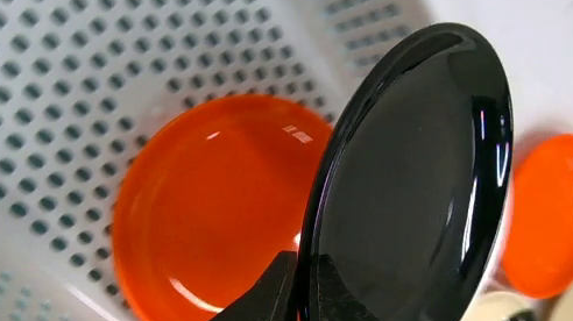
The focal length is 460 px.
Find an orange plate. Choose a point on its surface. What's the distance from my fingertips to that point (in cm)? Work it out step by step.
Where the fingertips would meet: pixel (304, 262), depth ≈ 14.9 cm
Orange plate: pixel (214, 194), depth ≈ 24.4 cm
Forward = object depth - fingertip depth = 24.4 - 14.9 = 9.5 cm
Right of the fingertips ≈ -5.2 cm
Down from the fingertips ≈ -2.6 cm
Straight-line distance = √(forward² + right² + down²) = √(9.5² + (-5.2)² + (-2.6)²) = 11.1 cm
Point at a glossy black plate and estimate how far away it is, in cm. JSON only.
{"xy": [408, 200], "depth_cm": 18.3}
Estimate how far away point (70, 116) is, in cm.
21.7
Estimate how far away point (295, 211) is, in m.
0.268
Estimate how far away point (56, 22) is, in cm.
20.8
